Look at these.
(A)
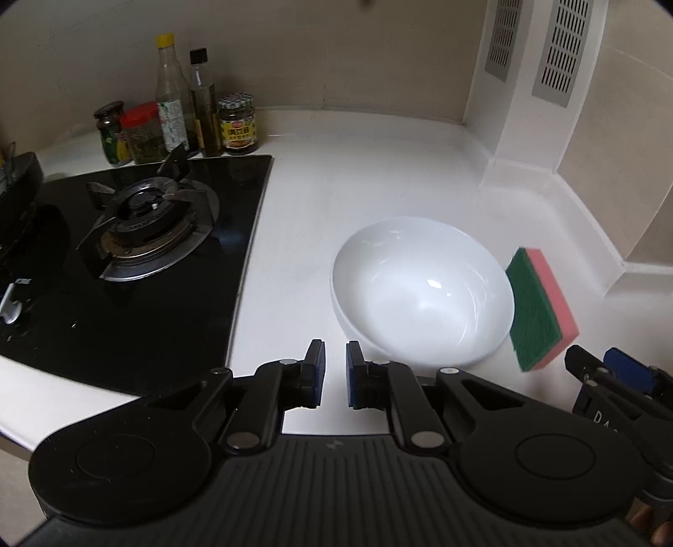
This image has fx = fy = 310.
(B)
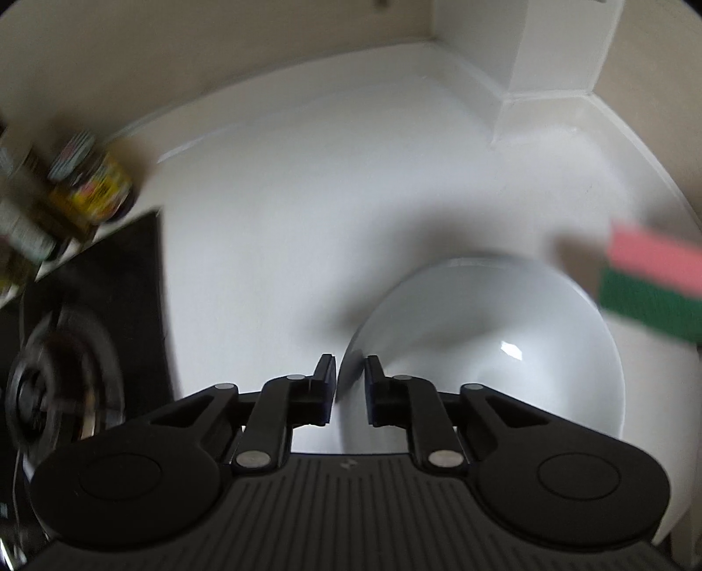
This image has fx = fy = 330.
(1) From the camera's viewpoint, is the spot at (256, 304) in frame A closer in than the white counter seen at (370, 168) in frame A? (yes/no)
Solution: yes
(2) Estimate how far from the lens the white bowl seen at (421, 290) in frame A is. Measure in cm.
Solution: The white bowl seen at (421, 290) in frame A sits about 31.8 cm away.
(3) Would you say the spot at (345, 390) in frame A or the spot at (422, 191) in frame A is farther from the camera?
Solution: The spot at (422, 191) in frame A, it's more distant.
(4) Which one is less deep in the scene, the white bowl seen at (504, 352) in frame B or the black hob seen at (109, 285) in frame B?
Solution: Going with the white bowl.
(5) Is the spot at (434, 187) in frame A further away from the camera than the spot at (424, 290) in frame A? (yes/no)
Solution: yes
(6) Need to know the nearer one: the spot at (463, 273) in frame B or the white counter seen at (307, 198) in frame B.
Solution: I'd say the spot at (463, 273) in frame B.
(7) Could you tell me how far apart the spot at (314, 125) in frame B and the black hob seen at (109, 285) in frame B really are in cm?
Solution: Approximately 27.1 cm.
